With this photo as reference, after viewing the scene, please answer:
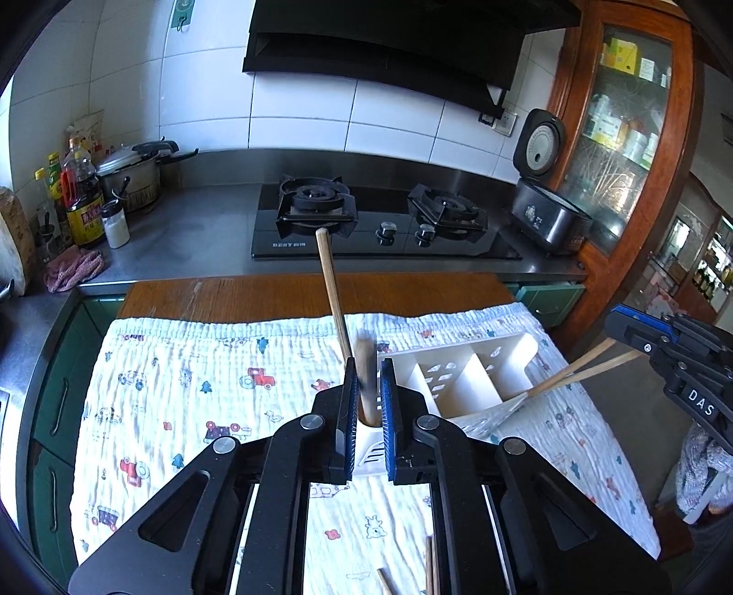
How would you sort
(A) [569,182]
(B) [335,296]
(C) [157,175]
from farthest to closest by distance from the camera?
1. (A) [569,182]
2. (C) [157,175]
3. (B) [335,296]

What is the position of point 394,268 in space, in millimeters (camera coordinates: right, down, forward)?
(53, -57, 597)

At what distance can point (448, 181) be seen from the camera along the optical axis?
3.345 feet

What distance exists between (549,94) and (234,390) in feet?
4.898

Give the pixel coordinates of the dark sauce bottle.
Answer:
[85,206]

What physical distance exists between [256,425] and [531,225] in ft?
3.228

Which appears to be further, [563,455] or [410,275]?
[410,275]

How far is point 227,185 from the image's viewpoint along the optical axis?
0.796 meters

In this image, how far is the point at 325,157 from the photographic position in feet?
2.793

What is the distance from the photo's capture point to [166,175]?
69.6cm

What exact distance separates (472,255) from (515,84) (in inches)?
32.01

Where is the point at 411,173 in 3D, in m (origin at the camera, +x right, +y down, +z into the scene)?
(0.152, -0.449, 0.965)

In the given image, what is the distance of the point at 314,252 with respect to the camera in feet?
1.885

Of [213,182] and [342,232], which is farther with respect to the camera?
[213,182]

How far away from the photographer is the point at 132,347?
0.969 feet

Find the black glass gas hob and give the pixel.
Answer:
(385,229)

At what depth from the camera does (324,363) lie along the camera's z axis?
1.174 feet

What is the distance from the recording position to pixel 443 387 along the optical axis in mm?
268

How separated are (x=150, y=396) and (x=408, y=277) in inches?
19.18
